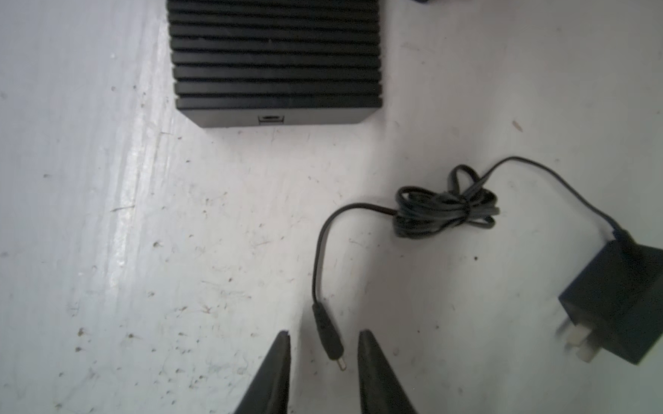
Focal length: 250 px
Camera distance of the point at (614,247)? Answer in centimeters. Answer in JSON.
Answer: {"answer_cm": 15.5}
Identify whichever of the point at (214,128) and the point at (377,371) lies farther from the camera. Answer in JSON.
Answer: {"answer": "point at (214,128)"}
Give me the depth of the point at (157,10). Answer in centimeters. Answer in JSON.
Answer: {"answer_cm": 9.0}
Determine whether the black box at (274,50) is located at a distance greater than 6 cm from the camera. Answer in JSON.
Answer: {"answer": true}
